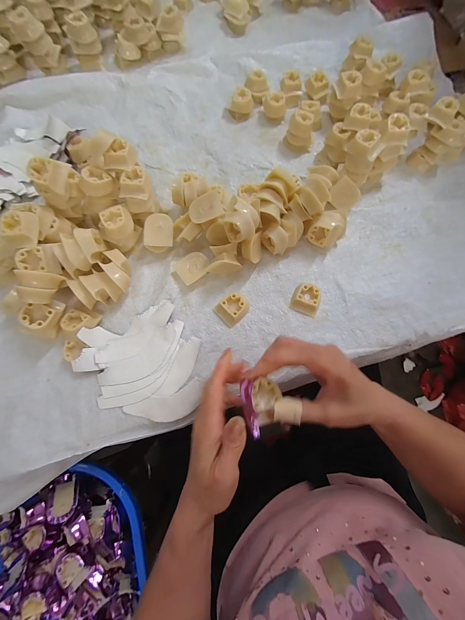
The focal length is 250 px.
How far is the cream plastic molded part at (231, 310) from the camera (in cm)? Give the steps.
Edges: (220, 319), (246, 297)
Real size ≈ 4.7 cm
Apparent size = √((246 - 220)² + (319 - 297)²) = 34 px
Distance from the camera = focal length · real size / apparent size = 250 · 4.7 / 34 = 34.6 cm
